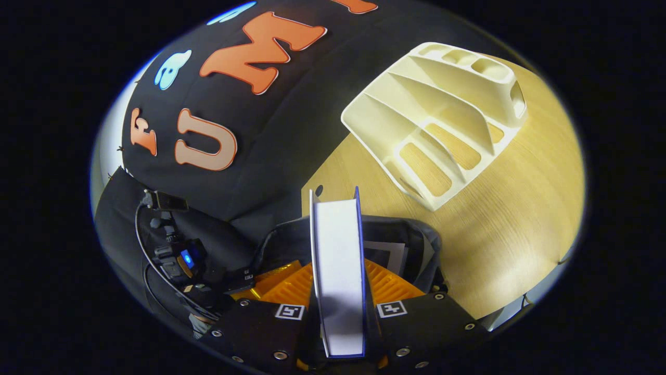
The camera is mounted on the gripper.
Q: Could you check which is nearer to the camera, point (431, 213) or the book located at (337, 245)? Reply in plain English.
A: The book located at (337, 245), it seems.
Q: what depth is the bookshelf located at (442, 109) at
Give it in inches. Reply in plain English.
A: That's 11.8 inches.
Q: Point (351, 146) or point (402, 175), farther from camera? Reply in plain English.
A: I'd go with point (351, 146).
